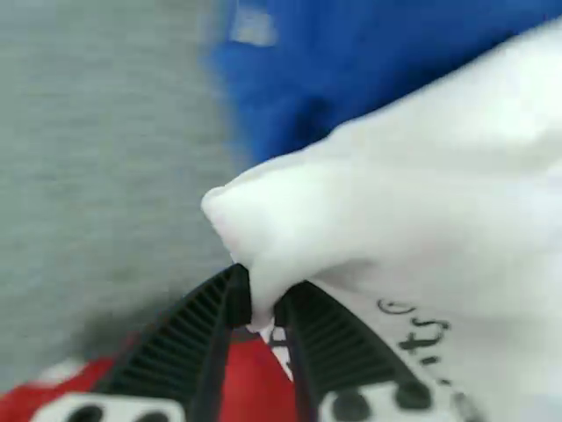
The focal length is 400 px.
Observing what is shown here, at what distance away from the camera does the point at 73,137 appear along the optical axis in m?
0.25

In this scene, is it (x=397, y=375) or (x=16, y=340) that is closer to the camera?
(x=397, y=375)

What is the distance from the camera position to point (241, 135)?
22.6 cm

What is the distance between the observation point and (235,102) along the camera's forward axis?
0.747 feet

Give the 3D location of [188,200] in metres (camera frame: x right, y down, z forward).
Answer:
(-0.053, -0.007, 0.230)

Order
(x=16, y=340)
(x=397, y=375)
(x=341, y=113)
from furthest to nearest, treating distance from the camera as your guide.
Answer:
1. (x=16, y=340)
2. (x=341, y=113)
3. (x=397, y=375)

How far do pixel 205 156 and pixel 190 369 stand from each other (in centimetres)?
15.9

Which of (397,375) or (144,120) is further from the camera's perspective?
(144,120)

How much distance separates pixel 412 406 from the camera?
0.07m

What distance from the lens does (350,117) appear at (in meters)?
0.22

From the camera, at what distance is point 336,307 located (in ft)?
0.36

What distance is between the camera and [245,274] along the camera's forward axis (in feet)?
0.42

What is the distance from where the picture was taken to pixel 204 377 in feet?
0.28

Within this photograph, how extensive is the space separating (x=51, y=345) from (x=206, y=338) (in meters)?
0.19

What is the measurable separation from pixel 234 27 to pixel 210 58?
22 millimetres

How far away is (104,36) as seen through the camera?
245 mm

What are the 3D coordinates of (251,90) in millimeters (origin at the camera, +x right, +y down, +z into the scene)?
(-16, -69, 226)

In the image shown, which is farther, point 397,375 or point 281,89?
point 281,89

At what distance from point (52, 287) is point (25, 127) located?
102mm

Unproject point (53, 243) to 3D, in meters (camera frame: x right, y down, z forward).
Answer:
(-0.139, 0.020, 0.245)

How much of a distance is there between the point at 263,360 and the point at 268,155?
0.11 m

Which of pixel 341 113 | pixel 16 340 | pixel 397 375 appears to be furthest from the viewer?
pixel 16 340

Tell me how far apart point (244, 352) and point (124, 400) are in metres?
0.15
